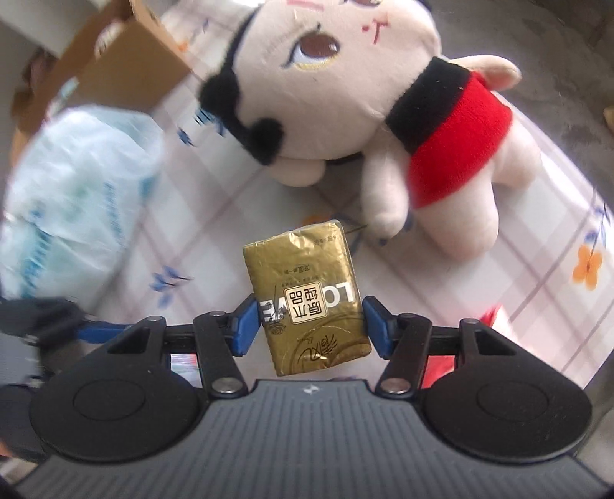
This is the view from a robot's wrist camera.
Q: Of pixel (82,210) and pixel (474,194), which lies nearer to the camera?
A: pixel (474,194)
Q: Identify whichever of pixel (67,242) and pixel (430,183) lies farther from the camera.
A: pixel (67,242)
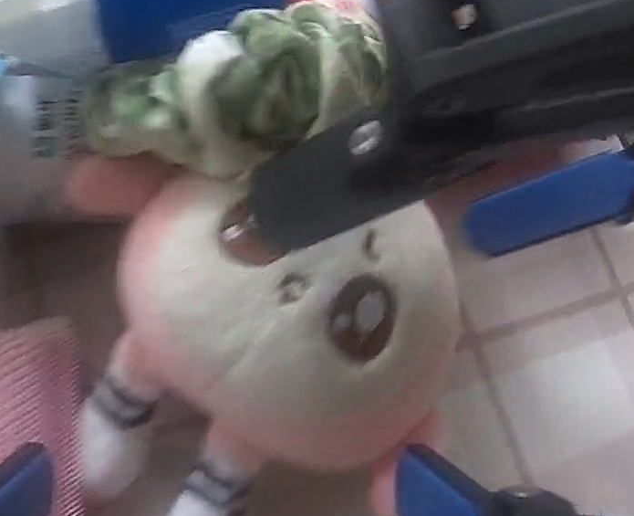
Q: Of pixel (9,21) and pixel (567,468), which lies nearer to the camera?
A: pixel (9,21)
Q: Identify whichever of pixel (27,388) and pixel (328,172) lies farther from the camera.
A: pixel (27,388)
